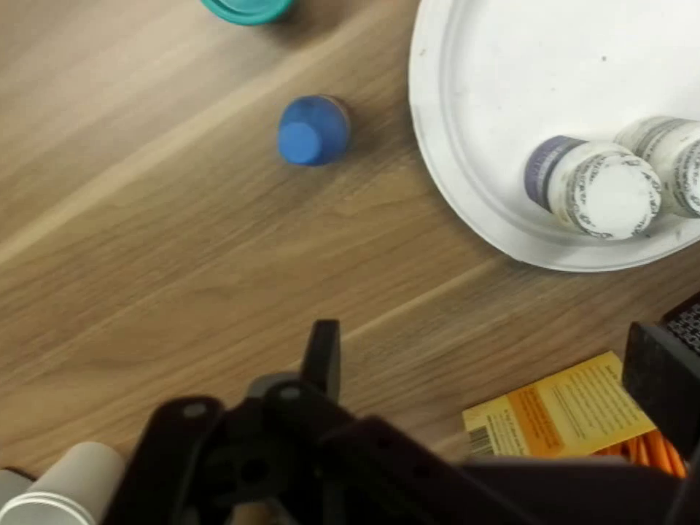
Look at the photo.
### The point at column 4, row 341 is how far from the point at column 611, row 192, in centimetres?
38.9

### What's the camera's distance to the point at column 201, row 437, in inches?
4.0

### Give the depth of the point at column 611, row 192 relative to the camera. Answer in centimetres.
23.2

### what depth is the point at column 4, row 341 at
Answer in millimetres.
379

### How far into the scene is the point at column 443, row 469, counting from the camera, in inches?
3.3

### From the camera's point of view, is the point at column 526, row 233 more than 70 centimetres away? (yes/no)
no

